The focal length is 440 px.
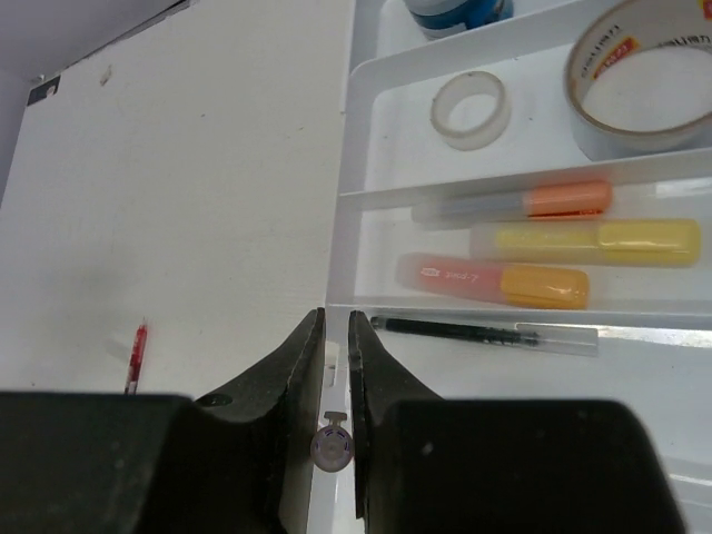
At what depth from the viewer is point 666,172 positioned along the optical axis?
0.748 ft

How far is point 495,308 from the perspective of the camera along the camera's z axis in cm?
25.0

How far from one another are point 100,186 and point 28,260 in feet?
0.614

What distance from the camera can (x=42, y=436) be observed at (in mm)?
32

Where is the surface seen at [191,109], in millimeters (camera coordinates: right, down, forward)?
(-189, -189, 498)

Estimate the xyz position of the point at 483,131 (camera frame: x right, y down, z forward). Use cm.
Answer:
(8.3, -9.2, 28.2)

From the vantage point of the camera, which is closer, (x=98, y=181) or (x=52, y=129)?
(x=98, y=181)

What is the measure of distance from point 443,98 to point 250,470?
297mm

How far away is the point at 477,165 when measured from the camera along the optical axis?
29.8 centimetres

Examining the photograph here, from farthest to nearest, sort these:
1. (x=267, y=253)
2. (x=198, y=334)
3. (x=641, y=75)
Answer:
(x=198, y=334), (x=267, y=253), (x=641, y=75)

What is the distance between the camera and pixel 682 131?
0.662ft

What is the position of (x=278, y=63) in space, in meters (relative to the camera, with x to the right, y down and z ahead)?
(-0.078, -0.211, 0.435)

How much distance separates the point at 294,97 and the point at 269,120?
0.109 feet

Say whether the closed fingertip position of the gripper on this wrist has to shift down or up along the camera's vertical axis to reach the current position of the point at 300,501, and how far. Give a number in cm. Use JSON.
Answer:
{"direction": "down", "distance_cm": 3.1}

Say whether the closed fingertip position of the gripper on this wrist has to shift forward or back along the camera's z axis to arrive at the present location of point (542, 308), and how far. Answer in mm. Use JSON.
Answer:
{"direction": "forward", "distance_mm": 95}

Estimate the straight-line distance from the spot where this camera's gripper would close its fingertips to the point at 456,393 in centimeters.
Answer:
15.3

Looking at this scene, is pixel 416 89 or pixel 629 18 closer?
pixel 629 18

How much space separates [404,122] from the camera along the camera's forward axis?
33.5 centimetres

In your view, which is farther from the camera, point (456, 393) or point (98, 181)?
point (98, 181)

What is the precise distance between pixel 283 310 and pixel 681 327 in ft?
0.886

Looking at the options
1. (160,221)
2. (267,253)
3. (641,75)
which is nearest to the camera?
(641,75)

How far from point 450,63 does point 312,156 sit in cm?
13.8

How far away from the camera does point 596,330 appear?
0.239m

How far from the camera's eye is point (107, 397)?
3.5 cm

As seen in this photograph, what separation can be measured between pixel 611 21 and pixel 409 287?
0.187m

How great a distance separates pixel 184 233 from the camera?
45.8 centimetres

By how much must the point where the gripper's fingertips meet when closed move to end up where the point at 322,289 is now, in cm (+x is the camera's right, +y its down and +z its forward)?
(-2.1, -0.4, 20.0)
